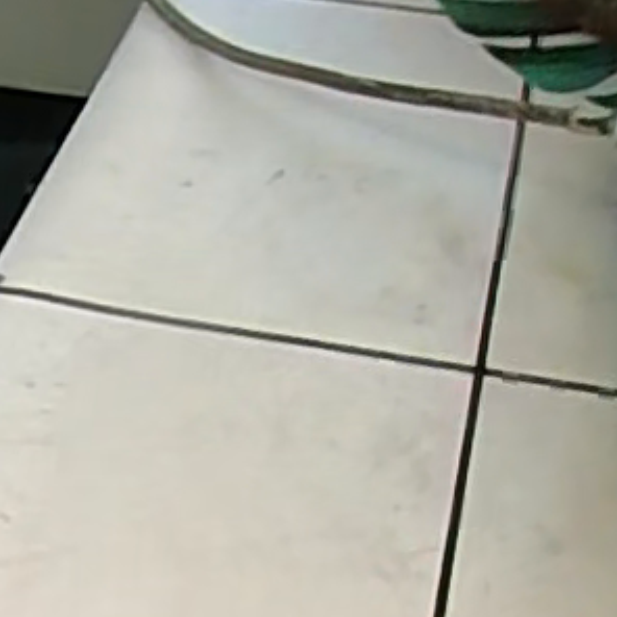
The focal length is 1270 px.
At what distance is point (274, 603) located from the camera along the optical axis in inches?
8.46

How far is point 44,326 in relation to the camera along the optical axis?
0.842 feet

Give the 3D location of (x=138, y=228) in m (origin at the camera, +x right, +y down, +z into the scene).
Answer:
(-0.037, -0.017, 0.273)

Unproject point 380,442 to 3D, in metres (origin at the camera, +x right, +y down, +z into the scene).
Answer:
(0.013, 0.025, 0.235)

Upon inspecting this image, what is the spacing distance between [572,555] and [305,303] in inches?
3.00

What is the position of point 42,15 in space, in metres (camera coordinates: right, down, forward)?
(-0.138, -0.153, 0.657)

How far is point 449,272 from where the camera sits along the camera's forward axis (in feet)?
0.872

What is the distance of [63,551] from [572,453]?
0.093 metres

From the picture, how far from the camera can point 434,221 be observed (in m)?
0.277

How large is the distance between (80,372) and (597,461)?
0.328 ft

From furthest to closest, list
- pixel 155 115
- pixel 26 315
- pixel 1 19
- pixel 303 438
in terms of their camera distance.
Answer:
pixel 1 19 > pixel 155 115 > pixel 26 315 > pixel 303 438

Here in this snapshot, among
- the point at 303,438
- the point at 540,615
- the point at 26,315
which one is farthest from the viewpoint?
the point at 26,315

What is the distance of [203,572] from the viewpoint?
218 millimetres

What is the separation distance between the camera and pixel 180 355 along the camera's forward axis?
252mm

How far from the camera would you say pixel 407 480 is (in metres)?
0.230

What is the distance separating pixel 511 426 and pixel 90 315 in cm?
8.7

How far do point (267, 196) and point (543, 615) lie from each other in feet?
0.377

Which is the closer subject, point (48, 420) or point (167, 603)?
point (167, 603)

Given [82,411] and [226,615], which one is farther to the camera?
[82,411]

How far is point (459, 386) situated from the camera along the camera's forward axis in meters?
0.246

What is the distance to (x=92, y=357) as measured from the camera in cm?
25.1

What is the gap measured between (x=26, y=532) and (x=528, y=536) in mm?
88

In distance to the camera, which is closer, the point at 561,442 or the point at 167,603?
the point at 167,603
